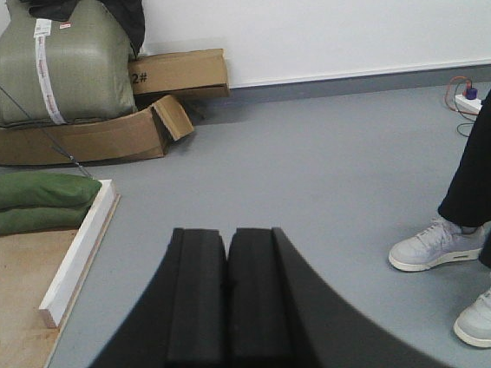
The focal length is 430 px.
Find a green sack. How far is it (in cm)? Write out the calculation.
Location: (23, 189)
Edge pixels: (31, 172), (32, 206)
Size in pixels = sqrt((32 - 31)^2 + (206 - 172)^2) = 34 px
Real size ≈ 12.9 cm
Distance from the camera = focal length * real size / size in pixels = 430 * 12.9 / 34 = 163.1 cm
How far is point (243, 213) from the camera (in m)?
1.605
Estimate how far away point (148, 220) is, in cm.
163.6
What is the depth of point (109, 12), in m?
2.023
